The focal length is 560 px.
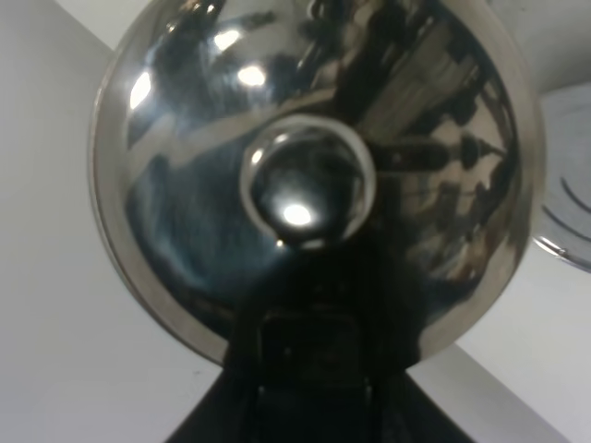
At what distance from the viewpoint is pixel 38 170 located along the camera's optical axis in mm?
360

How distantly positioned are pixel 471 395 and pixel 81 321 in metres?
0.27

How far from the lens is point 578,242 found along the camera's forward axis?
25.6cm

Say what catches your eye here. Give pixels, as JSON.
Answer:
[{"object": "domed lid", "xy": [314, 111]}]

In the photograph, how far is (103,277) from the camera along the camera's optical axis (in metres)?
0.36

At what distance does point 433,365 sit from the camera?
1.332 ft

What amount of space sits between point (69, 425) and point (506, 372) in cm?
29.0

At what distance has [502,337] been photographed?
1.200 feet

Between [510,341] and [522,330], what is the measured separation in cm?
2.2

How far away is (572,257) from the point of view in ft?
0.87

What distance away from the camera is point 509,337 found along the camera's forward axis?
0.36 metres

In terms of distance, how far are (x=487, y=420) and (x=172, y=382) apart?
0.22m

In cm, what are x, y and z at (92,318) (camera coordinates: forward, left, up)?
(35.5, 12.7, -6.2)

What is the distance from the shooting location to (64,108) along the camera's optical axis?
37.3 cm

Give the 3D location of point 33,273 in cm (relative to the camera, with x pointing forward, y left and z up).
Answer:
(35.3, 16.2, -3.4)
